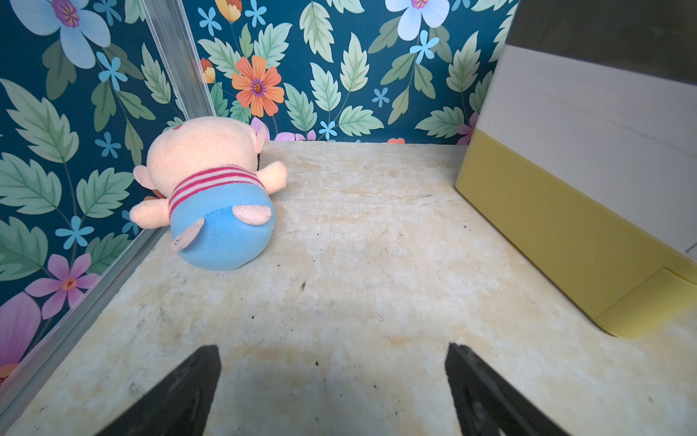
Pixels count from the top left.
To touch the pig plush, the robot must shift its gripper 0.10 metres to the left, 0.01 metres up and 0.11 metres forward.
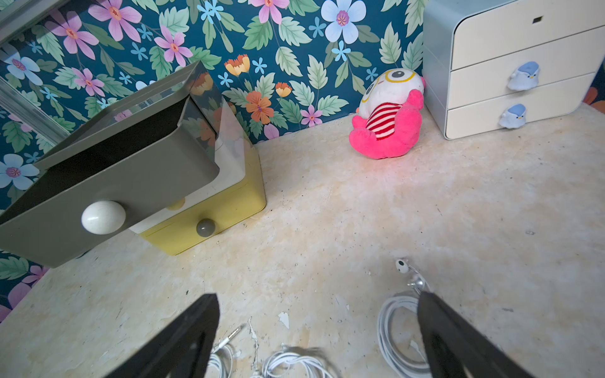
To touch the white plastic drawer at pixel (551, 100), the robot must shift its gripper 0.33 metres to the right, 0.05 metres up and 0.26 metres forward.
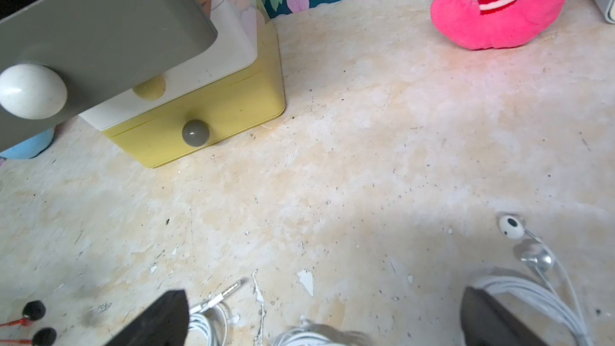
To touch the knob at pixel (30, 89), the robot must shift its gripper 0.16 metres to the left, 0.04 metres up and 0.09 metres forward.
